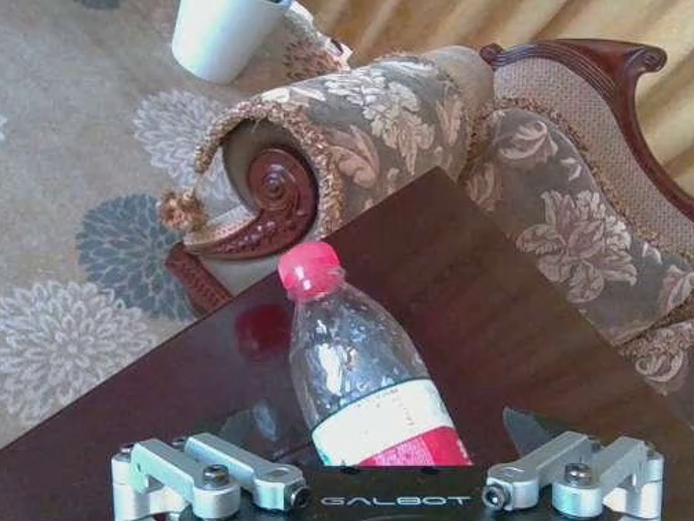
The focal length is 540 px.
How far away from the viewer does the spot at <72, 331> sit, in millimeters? About 1080 mm
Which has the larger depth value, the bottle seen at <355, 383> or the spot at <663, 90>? The spot at <663, 90>
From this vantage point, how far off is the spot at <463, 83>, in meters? About 1.347 m
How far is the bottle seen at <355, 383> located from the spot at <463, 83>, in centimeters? About 124.3 cm
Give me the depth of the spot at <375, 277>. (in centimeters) About 37.3 cm
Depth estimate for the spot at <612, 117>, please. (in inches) About 57.1 in
